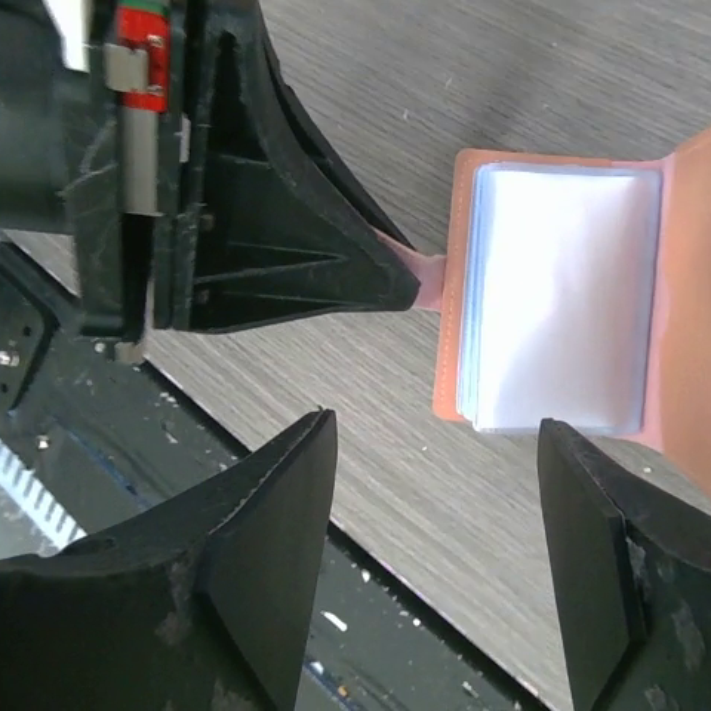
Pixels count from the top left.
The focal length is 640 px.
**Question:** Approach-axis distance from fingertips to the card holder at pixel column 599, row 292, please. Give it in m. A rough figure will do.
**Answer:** 0.08 m.

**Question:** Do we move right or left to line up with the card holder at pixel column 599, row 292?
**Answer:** Right.

